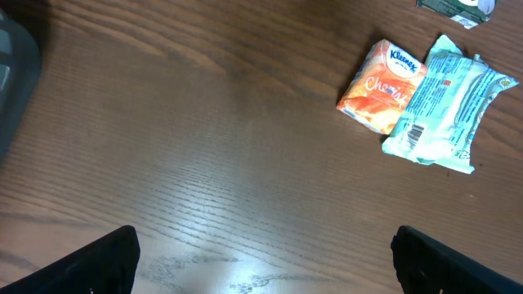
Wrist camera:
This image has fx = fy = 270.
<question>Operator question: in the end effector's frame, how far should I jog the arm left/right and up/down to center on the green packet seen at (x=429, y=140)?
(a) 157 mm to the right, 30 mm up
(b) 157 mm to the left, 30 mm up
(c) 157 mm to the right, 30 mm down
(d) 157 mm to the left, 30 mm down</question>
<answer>c</answer>
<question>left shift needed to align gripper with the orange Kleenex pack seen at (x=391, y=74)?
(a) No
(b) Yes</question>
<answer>a</answer>
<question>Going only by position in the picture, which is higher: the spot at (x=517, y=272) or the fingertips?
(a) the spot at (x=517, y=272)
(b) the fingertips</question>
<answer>b</answer>
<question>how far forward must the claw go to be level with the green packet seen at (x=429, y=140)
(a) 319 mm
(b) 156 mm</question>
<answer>b</answer>
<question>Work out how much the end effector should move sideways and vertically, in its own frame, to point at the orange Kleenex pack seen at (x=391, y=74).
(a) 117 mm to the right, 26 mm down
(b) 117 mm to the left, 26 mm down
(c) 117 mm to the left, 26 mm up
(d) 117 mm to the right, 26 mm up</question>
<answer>d</answer>
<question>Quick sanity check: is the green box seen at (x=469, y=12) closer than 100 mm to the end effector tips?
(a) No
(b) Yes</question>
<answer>a</answer>
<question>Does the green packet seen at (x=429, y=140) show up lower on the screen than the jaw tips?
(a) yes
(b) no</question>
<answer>b</answer>
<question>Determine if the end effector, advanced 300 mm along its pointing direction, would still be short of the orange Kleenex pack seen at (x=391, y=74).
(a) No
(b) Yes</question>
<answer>a</answer>
